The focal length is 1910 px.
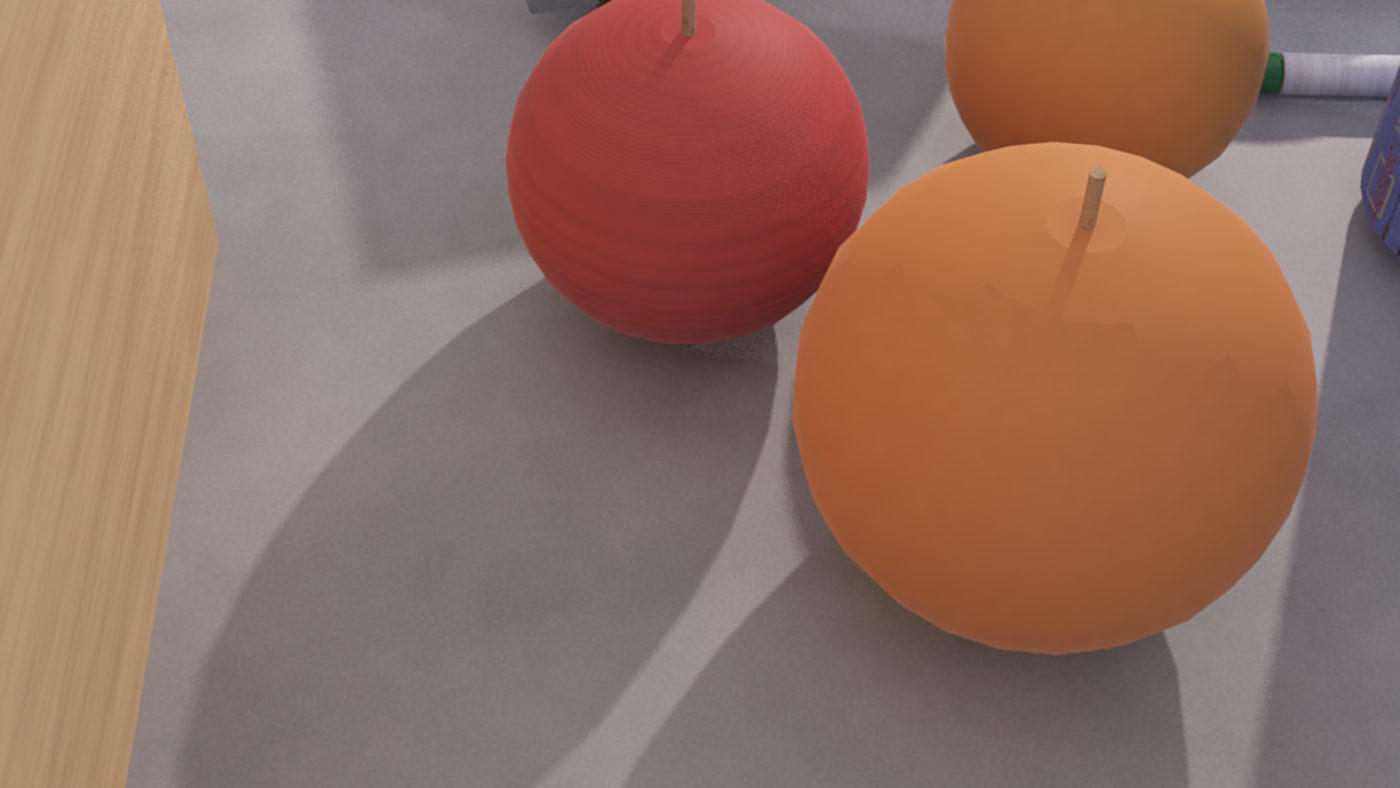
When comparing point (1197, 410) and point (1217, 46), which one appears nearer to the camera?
point (1197, 410)

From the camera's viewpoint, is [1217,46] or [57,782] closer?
[57,782]

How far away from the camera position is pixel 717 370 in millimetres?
364

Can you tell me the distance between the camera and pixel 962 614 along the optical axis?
291 mm

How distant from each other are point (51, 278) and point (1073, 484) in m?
0.15

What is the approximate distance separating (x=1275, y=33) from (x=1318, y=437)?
0.12 m

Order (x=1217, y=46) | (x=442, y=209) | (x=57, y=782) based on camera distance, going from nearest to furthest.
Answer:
(x=57, y=782) → (x=1217, y=46) → (x=442, y=209)

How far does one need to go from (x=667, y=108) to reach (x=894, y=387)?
0.07m

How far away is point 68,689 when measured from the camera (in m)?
0.27

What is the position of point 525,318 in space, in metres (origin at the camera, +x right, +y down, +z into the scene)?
(-0.034, -0.015, 0.372)

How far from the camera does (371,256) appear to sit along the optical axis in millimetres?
383

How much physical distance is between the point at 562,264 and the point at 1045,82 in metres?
0.10

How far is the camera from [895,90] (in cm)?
41.9

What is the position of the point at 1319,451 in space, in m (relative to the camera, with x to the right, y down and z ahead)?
(0.114, 0.011, 0.352)

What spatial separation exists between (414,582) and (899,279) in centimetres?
10.4

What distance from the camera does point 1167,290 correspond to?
274mm

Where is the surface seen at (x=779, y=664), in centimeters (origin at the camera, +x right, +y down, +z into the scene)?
(1.3, 4.5, 31.9)

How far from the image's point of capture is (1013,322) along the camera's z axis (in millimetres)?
272

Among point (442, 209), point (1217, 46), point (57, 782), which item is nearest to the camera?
point (57, 782)

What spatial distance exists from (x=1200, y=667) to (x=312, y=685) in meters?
0.15

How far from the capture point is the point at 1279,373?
10.99 inches

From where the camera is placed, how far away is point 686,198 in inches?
12.74
